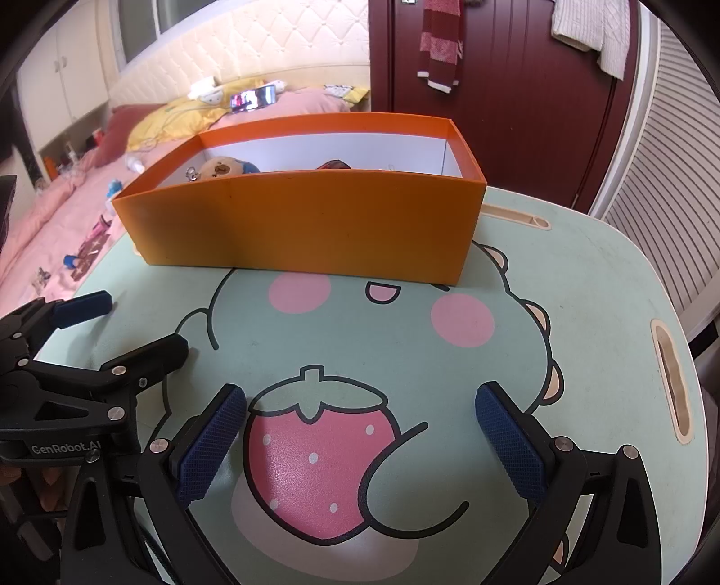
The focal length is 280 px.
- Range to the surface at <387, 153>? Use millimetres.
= 210
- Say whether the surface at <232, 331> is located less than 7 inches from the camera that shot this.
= yes
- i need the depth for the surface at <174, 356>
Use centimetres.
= 11.5
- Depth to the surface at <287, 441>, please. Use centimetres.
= 10.2
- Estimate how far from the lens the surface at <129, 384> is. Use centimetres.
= 8.3
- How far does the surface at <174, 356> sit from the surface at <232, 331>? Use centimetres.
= 3.5
